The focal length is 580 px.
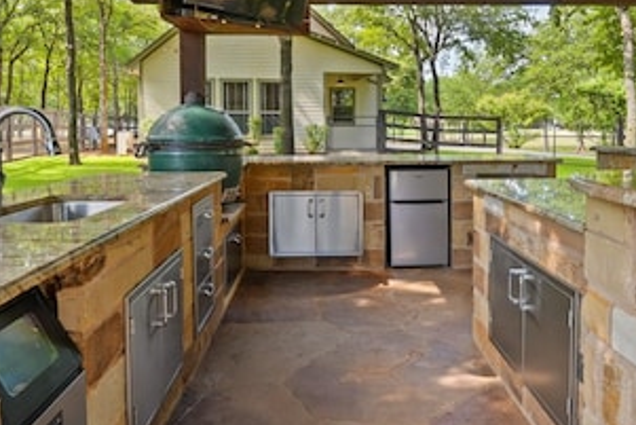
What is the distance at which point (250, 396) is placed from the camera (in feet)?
10.1

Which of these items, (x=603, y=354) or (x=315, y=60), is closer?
(x=603, y=354)

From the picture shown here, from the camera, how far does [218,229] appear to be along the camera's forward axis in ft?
13.0

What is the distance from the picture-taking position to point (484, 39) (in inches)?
754

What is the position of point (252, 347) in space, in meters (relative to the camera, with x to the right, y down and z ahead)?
(-0.40, 0.81, 3.71)

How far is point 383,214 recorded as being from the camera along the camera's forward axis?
554 centimetres

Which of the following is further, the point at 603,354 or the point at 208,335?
the point at 208,335

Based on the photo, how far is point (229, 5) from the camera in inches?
165

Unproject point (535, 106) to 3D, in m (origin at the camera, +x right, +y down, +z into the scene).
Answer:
(7.97, -3.92, 20.42)

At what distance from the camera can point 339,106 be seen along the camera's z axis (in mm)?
15891

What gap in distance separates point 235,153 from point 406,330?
1.74 meters

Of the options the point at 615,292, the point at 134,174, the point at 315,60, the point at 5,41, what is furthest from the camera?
the point at 5,41

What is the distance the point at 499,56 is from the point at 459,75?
8.13 m

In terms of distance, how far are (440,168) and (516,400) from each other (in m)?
2.87

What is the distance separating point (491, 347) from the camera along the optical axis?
3271 mm

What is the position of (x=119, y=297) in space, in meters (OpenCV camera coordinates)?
(-0.68, 0.28, 2.07)

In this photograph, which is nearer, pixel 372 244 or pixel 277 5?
pixel 277 5

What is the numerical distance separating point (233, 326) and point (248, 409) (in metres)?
1.19

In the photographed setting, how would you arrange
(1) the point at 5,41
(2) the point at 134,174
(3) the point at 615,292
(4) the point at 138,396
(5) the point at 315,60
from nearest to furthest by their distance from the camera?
1. (3) the point at 615,292
2. (4) the point at 138,396
3. (2) the point at 134,174
4. (5) the point at 315,60
5. (1) the point at 5,41

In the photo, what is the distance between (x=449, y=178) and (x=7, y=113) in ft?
13.2

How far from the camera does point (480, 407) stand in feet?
9.61

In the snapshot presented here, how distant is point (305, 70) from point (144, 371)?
1317 centimetres

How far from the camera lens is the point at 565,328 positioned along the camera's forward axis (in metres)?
2.21
